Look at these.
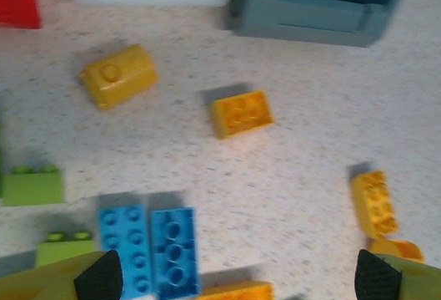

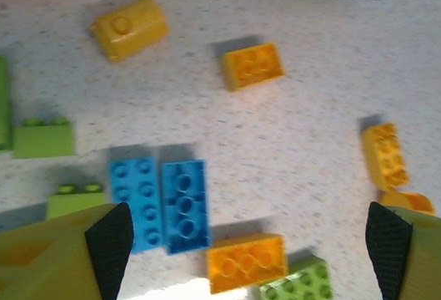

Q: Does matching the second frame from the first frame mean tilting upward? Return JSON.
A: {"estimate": "no"}
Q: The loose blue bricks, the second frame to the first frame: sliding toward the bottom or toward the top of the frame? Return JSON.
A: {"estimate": "toward the bottom"}
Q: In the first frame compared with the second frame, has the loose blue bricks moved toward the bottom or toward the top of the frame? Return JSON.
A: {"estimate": "toward the bottom"}
